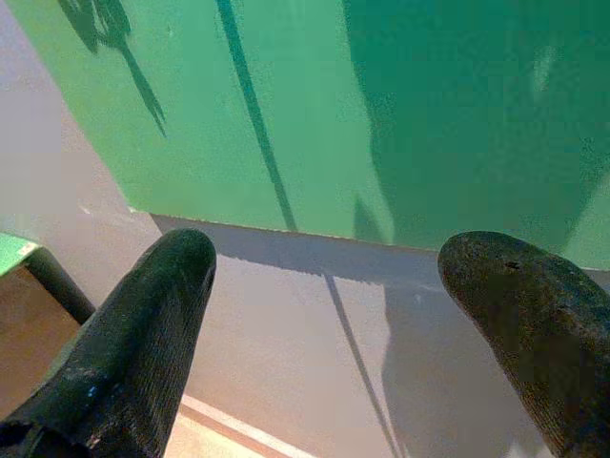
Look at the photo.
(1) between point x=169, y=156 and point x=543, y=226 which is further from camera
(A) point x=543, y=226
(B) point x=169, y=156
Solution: (B) point x=169, y=156
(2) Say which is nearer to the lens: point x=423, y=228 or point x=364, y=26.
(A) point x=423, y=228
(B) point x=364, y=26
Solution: (B) point x=364, y=26
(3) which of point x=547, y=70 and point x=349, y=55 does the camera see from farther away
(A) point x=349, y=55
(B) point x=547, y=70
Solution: (A) point x=349, y=55
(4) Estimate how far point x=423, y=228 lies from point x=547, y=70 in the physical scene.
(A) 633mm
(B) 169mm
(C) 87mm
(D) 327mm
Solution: (C) 87mm
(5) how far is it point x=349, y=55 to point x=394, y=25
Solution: 22mm
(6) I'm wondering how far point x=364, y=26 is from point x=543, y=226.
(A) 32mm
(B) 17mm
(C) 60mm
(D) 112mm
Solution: (D) 112mm
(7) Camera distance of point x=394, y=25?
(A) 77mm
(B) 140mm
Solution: (B) 140mm
